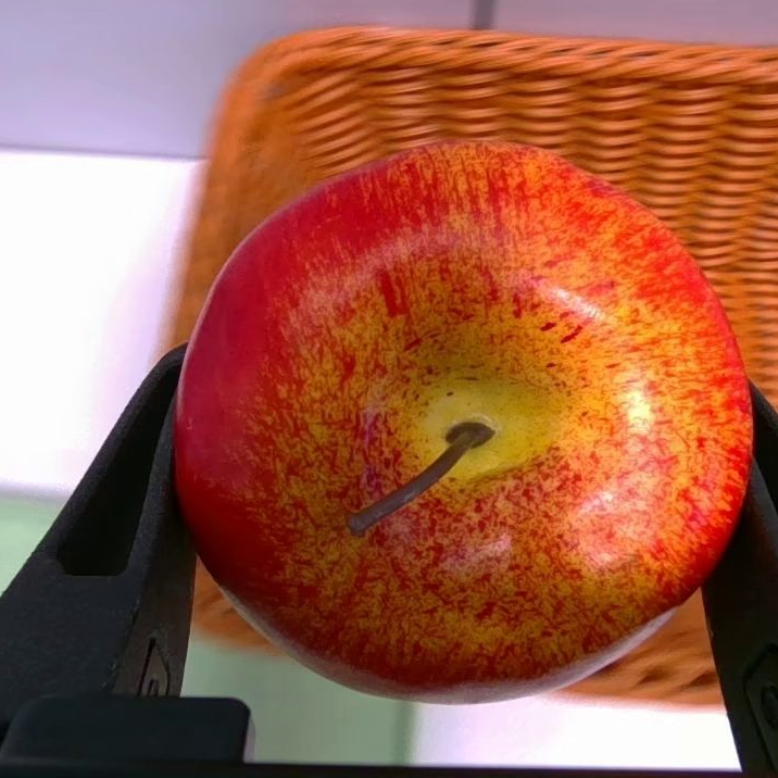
How wide must the gripper open to fit around the red apple at x=462, y=292? (Unit: centimetres) Format: JSON
Answer: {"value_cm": 7}
Estimate depth: the red apple at x=462, y=292. (Unit: centimetres) Format: JSON
Answer: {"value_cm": 7}
